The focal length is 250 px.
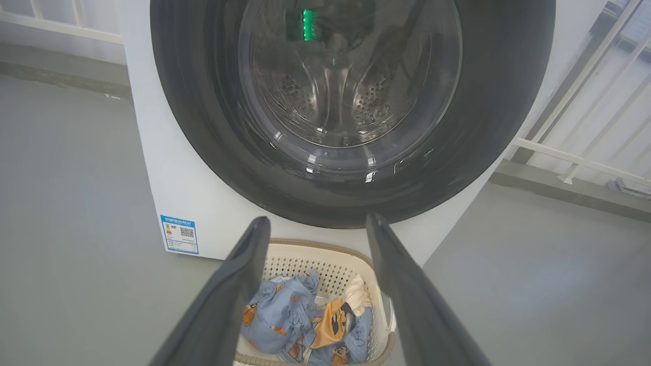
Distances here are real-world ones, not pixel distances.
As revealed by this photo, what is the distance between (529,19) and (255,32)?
31.6 centimetres

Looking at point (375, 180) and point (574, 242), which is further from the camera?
point (574, 242)

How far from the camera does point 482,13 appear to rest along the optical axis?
280 mm

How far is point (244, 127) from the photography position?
1.218 ft

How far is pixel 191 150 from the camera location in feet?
1.299

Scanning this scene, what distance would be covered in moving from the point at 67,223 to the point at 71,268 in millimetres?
135

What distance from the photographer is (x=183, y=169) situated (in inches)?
16.44

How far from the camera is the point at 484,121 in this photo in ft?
1.101

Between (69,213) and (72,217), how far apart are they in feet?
0.062

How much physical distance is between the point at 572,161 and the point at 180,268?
1846 mm

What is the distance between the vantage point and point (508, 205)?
1.095 m

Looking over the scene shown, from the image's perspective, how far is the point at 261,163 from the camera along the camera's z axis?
39.1 centimetres

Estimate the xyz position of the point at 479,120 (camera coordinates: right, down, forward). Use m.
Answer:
(0.211, -0.075, 0.338)

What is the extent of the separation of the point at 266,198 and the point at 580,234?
1.352 metres

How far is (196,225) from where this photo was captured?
0.495 m

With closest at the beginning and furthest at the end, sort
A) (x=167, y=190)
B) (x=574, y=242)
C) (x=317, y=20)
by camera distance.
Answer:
(x=317, y=20) < (x=167, y=190) < (x=574, y=242)

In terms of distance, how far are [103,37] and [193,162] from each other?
110.6cm

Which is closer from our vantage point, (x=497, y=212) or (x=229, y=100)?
(x=229, y=100)

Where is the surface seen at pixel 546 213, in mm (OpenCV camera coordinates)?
(1010, 168, 1113)

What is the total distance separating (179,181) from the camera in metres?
0.433

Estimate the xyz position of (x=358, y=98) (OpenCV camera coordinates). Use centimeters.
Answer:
(5.4, -12.4, 40.3)

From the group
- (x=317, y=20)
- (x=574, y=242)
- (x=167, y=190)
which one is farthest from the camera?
(x=574, y=242)

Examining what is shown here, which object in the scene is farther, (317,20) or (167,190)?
(167,190)
